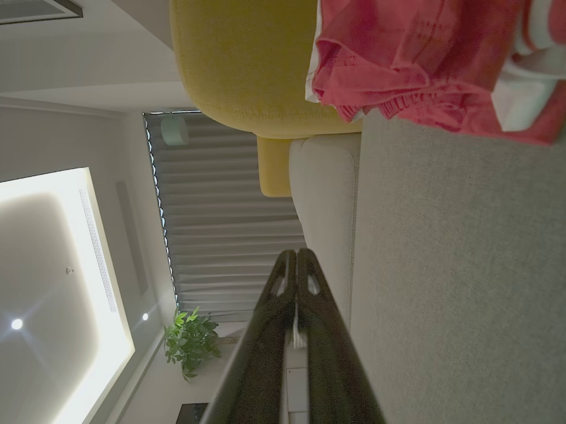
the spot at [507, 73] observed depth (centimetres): 11.6
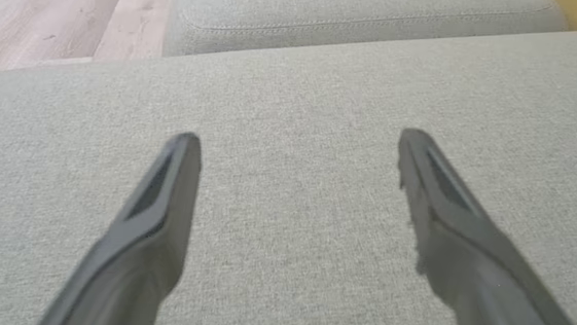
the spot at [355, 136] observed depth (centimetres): 34.5
